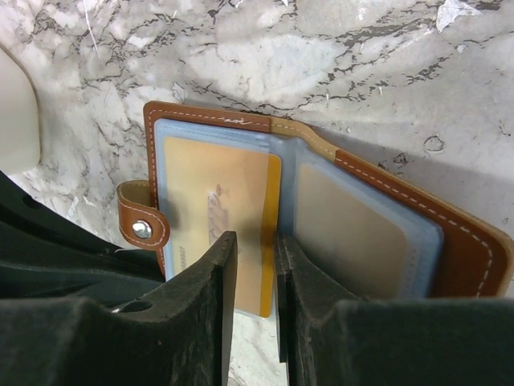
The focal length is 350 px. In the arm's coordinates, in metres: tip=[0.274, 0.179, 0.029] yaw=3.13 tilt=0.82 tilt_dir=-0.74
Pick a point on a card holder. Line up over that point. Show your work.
Card holder: at (471, 269)
Where the gripper would land: (259, 235)
Error right in the picture ≈ 0.080 m
Error up in the picture ≈ 0.016 m, after correcting for the viewing angle (in raw pixels, the point is below the landing spot)
Picture right, in the arm's axes = (cos(yaw), sin(yaw)) = (cos(3.13), sin(3.13)) = (-1.000, 0.012)
Picture up, in the arm's axes = (-sin(yaw), cos(yaw)) = (-0.012, -1.000)
Move = error right × picture right + error up × picture up = 0.080 × (-1.000, 0.012) + 0.016 × (-0.012, -1.000) = (-0.080, -0.015) m
Goal = tip + move = (0.274, 0.179) + (-0.080, -0.015) = (0.194, 0.164) m
Distance to move = √((-0.080)² + (-0.015)²) = 0.081 m
Lined up before the move (within 0.02 m)? 0.081 ≥ 0.02, so no
